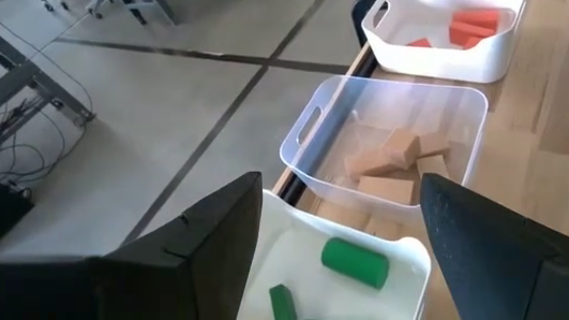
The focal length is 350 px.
Distance from the jaw tips to the plain tan block seen at (393, 190) along the approach axis?
a: 17 cm b: 24 cm
b

Gripper needs to go left or right to reach the plain tan block seen at (393, 190)?
a: left b: right
b

